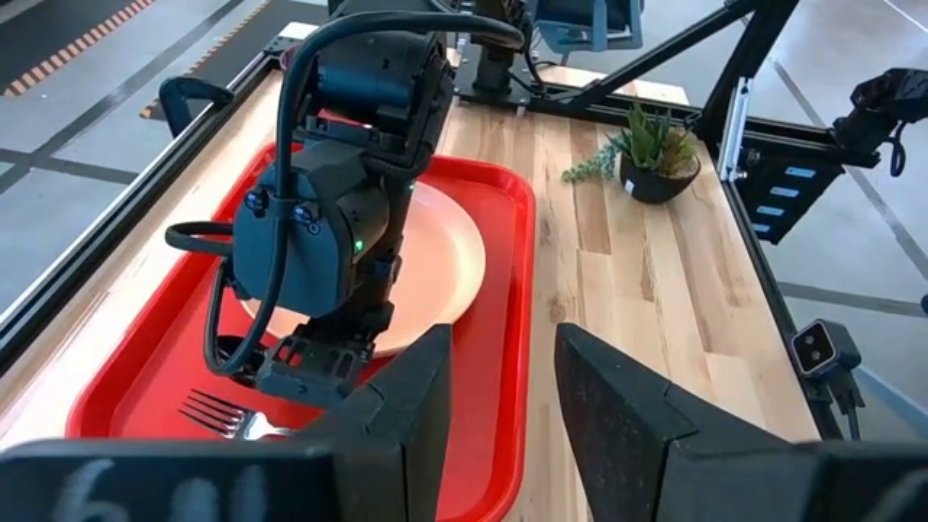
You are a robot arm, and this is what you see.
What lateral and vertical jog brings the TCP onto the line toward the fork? Left: 0.202 m, down: 0.195 m.
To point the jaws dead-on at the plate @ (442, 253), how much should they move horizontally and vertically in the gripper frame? Left: 0.039 m, down: 0.112 m.
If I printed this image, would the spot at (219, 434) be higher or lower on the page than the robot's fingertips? Lower.
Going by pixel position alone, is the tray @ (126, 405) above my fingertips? No.
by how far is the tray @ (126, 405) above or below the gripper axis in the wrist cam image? Down: 0.184 m.
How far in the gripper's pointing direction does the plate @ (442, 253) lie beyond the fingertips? Roughly 0.404 m.
